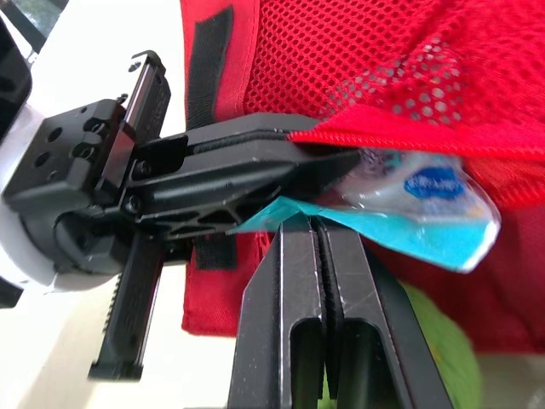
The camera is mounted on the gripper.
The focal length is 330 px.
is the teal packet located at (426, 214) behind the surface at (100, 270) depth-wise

No

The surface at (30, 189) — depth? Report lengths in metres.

Around 0.092 m

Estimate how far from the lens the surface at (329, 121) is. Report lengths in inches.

Around 3.7 in

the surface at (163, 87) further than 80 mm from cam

Yes

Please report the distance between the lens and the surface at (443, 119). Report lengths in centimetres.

Around 10.3 cm

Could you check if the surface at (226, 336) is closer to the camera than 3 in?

No

